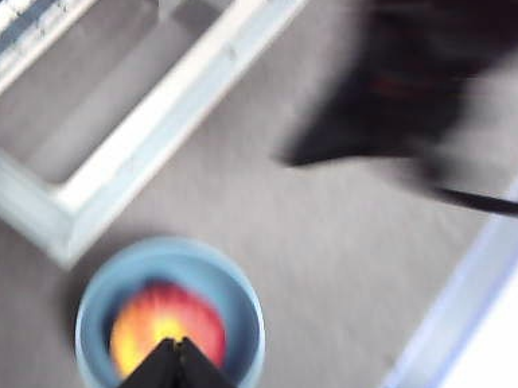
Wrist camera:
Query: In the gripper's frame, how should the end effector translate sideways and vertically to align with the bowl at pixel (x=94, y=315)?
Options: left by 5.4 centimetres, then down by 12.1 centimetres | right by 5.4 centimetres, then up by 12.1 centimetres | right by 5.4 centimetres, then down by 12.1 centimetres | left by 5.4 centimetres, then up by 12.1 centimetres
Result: left by 5.4 centimetres, then down by 12.1 centimetres
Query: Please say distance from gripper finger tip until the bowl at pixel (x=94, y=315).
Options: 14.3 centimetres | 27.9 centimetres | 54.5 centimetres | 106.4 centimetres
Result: 27.9 centimetres
